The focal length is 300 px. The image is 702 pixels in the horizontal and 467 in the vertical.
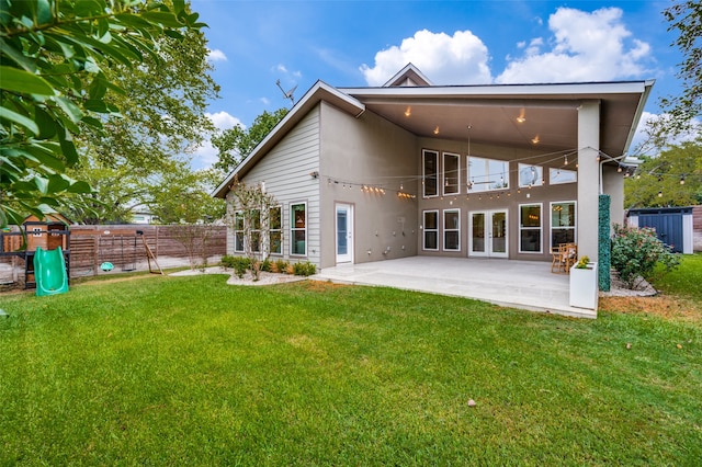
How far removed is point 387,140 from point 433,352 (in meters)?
8.70

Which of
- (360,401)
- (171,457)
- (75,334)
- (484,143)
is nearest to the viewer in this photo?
(171,457)

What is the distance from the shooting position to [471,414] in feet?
7.08

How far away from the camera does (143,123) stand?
27.9 feet

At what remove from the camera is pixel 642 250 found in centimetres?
577

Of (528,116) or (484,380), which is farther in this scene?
(528,116)

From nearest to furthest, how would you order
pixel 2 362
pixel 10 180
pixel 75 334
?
1. pixel 10 180
2. pixel 2 362
3. pixel 75 334

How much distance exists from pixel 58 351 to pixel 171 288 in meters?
3.32

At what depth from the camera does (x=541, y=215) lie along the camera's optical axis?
33.3 feet

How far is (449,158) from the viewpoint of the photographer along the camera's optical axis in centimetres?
1207

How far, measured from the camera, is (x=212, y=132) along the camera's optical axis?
10.7m

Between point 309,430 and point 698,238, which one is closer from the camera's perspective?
point 309,430

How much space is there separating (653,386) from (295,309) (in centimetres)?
403

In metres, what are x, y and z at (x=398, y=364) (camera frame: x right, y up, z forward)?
(0.45, -1.24, 2.87)

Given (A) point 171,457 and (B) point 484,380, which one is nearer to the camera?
(A) point 171,457

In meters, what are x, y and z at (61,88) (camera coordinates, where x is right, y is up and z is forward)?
(-0.69, 0.34, 0.72)

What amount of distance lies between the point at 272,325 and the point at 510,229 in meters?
9.60

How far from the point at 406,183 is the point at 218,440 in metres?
10.7

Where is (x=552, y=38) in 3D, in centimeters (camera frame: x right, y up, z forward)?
(785, 760, 1180)

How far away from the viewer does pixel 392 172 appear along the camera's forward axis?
10844 mm

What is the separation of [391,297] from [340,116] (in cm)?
592

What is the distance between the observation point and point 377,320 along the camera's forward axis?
4.13 metres

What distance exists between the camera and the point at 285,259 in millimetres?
9508
